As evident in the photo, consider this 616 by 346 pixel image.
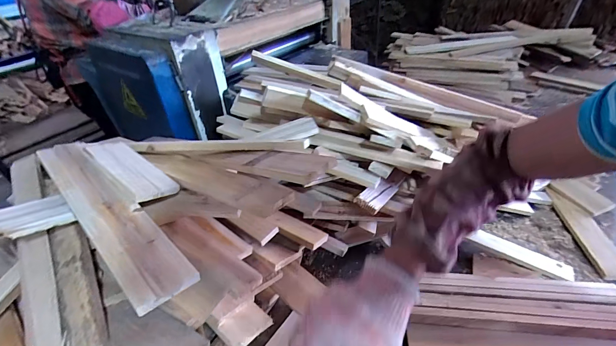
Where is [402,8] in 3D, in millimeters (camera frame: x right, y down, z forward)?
(734, -1285, 2333)

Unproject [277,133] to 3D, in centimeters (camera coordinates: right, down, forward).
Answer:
(-6.6, -8.5, 65.0)

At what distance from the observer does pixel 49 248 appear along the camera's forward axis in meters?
0.44

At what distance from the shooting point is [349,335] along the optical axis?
0.907 feet

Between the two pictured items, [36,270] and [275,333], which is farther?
[275,333]

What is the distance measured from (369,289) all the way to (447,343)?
0.32 metres

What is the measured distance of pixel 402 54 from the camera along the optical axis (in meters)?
1.38

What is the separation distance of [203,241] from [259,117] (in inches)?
14.97

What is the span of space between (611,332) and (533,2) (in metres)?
2.53

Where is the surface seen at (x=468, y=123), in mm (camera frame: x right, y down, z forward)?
(369, -114, 688)

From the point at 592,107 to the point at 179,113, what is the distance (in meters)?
0.80

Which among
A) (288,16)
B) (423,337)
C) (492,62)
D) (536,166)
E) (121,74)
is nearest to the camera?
(536,166)

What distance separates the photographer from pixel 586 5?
2.00m

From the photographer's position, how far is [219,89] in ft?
2.80

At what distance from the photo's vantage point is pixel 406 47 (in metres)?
1.40

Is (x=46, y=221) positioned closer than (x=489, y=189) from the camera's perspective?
No

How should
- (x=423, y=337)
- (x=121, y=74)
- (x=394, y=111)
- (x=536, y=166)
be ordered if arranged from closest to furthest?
(x=536, y=166)
(x=423, y=337)
(x=394, y=111)
(x=121, y=74)

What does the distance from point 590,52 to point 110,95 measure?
79.88 inches

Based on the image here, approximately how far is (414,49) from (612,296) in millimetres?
1157

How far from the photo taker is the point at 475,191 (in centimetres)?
35.1

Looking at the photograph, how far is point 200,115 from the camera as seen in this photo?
82.6 centimetres

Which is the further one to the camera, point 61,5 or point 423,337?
point 61,5

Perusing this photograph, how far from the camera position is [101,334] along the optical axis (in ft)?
1.17
